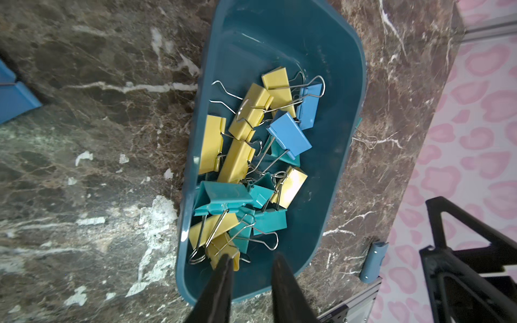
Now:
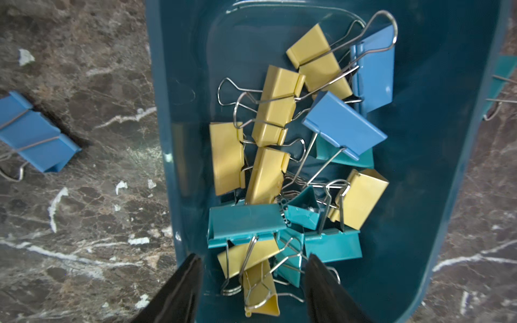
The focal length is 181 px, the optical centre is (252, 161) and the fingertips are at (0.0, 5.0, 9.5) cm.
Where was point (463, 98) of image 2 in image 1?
[343, 133]
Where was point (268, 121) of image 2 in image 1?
[248, 122]
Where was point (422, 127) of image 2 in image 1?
[325, 144]
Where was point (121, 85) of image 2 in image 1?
[114, 53]
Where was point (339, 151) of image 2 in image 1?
[284, 152]
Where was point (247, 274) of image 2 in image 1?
[213, 243]
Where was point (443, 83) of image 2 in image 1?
[336, 122]
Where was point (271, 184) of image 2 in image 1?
[240, 170]
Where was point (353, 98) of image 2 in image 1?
[296, 119]
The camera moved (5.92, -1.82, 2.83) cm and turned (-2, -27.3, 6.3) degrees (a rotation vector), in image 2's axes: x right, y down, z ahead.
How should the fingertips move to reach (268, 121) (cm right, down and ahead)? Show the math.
Same point in image 1: (248, 122)
Lens distortion: small
With the camera's turn undone = (248, 122) rotated by (2, 27.3, -6.3) degrees = (335, 106)
Shift in x = 335 - 268 = 67 px
Pixels from centre = 335 - 252 = 83 px
Depth = (focal length * move right - pixels from centre * move ahead) / shift = (181 * 5.92 - 83 * 2.83) / 67 = (1071.52 - 234.89) / 67 = 836.63 / 67 = 12.5 cm
Right of the camera: about 1.1 cm
Down from the camera: about -2.6 cm
From the fingertips = (right, down, depth) - fingertips = (1.1, -2.6, 12.5) - (0.0, 5.0, 9.5) = (1.1, -7.6, 3.0) cm
Between the fingers? no
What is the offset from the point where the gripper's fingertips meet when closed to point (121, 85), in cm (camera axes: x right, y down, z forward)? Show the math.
Same point in image 1: (114, 53)
Lens distortion: small
With the camera's turn undone = (114, 53) rotated by (2, 27.3, -6.3) degrees = (210, 76)
Shift in x = 210 - 121 = 89 px
Pixels from centre = 210 - 252 = -42 px
Depth = (focal length * move right - pixels from centre * move ahead) / shift = (181 * 5.92 - (-42) * 2.83) / 89 = (1071.52 - (-118.86)) / 89 = 1190.38 / 89 = 13.4 cm
Right of the camera: about -9.7 cm
Down from the camera: about -5.3 cm
From the fingertips = (right, down, depth) - fingertips = (-9.7, -5.3, 13.4) - (0.0, 5.0, 9.5) = (-9.7, -10.3, 3.9) cm
Between the fingers? no
